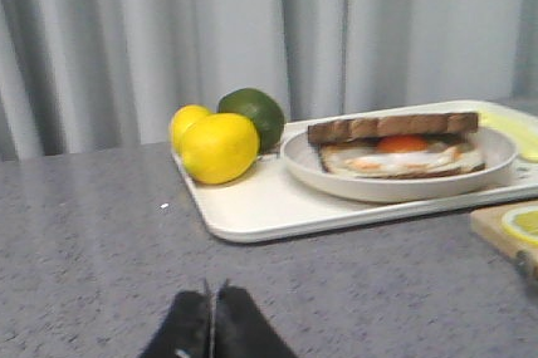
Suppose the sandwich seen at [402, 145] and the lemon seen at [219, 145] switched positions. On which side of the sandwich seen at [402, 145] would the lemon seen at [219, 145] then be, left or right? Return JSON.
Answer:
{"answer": "right"}
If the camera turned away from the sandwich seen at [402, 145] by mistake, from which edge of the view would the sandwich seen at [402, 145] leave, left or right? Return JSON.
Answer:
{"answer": "right"}
